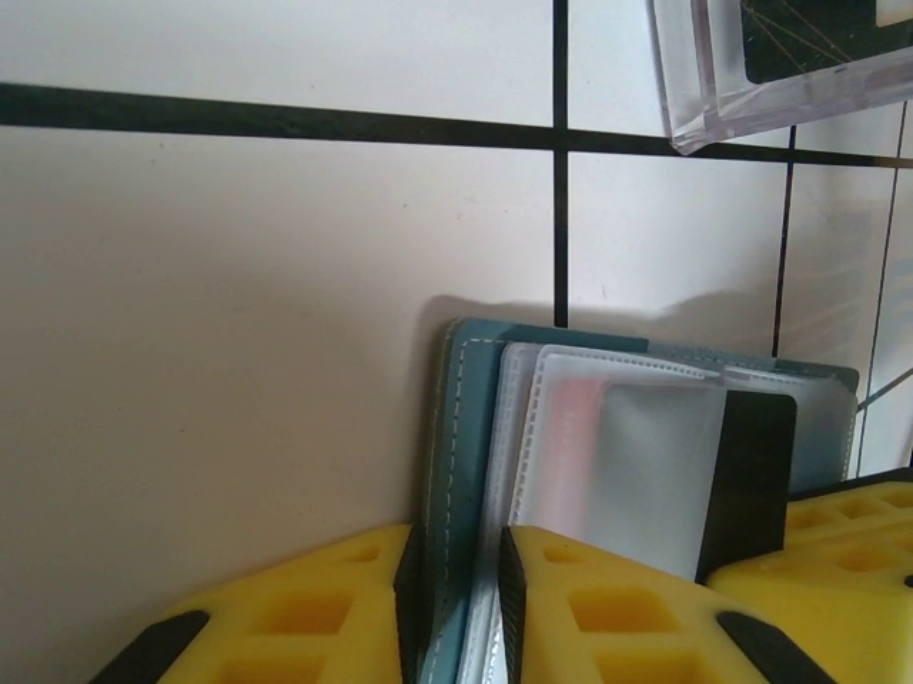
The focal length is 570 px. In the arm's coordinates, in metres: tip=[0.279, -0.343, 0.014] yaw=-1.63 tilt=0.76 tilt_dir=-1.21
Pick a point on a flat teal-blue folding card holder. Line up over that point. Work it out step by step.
Flat teal-blue folding card holder: pixel (464, 399)
Going straight down, the gripper lands at: (462, 550)
Gap right in the image ≈ -0.001 m
Gap up in the image ≈ 0.026 m
Image right, in the arm's axes = (cos(yaw), sin(yaw)) = (cos(-1.63), sin(-1.63)) = (-0.059, -0.998)
Image up, in the arm's axes = (-sin(yaw), cos(yaw)) = (0.998, -0.059)
Move = gap right · image right + gap up · image up = -0.001 · (-0.059, -0.998) + 0.026 · (0.998, -0.059) = (0.026, -0.001) m
New position = tip + move = (0.279, -0.343) + (0.026, -0.001) = (0.305, -0.344) m
Distance to move = √(0.026² + (-0.001)²) = 0.026 m
Lined up before moving (within 0.02 m)? 0.026 ≥ 0.02, so no
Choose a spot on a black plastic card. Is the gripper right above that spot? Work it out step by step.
Black plastic card: pixel (755, 472)
Going straight down, the gripper lands at: (462, 550)
Gap right in the image ≈ 0.069 m
Gap up in the image ≈ 0.000 m
Image right, in the arm's axes = (cos(yaw), sin(yaw)) = (cos(-1.63), sin(-1.63)) = (-0.059, -0.998)
Image up, in the arm's axes = (-sin(yaw), cos(yaw)) = (0.998, -0.059)
Move = gap right · image right + gap up · image up = 0.069 · (-0.059, -0.998) + 0.000 · (0.998, -0.059) = (-0.004, -0.069) m
New position = tip + move = (0.279, -0.343) + (-0.004, -0.069) = (0.275, -0.412) m
Distance to move = √((-0.004)² + (-0.069)²) = 0.069 m
Lined up (within 0.02 m)? 0.069 ≥ 0.02, so no
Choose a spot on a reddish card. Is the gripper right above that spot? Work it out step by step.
Reddish card: pixel (571, 458)
Going straight down, the gripper lands at: (462, 550)
Gap right in the image ≈ 0.019 m
Gap up in the image ≈ 0.013 m
Image right, in the arm's axes = (cos(yaw), sin(yaw)) = (cos(-1.63), sin(-1.63)) = (-0.059, -0.998)
Image up, in the arm's axes = (-sin(yaw), cos(yaw)) = (0.998, -0.059)
Move = gap right · image right + gap up · image up = 0.019 · (-0.059, -0.998) + 0.013 · (0.998, -0.059) = (0.012, -0.020) m
New position = tip + move = (0.279, -0.343) + (0.012, -0.020) = (0.291, -0.363) m
Distance to move = √(0.012² + (-0.020)²) = 0.023 m
Lined up (within 0.02 m)? 0.023 ≥ 0.02, so no
